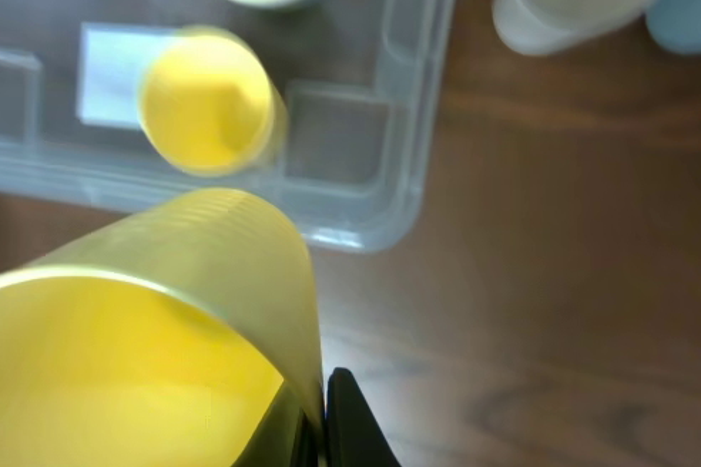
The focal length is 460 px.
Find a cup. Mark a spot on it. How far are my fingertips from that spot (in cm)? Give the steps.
Where the fingertips would meet: at (314, 407), depth ≈ 9.5 cm
Cup: at (213, 113), depth ≈ 26.3 cm
Ahead = object depth - fingertip depth = 26.3 - 9.5 = 16.8 cm
Right of the fingertips ≈ -5.8 cm
Down from the fingertips ≈ -10.6 cm
Straight-line distance = sqrt(ahead^2 + right^2 + down^2) = sqrt(16.8^2 + (-5.8)^2 + (-10.6)^2) = 20.7 cm
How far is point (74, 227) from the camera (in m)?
0.375
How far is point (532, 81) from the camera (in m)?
0.308
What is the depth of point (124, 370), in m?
0.132
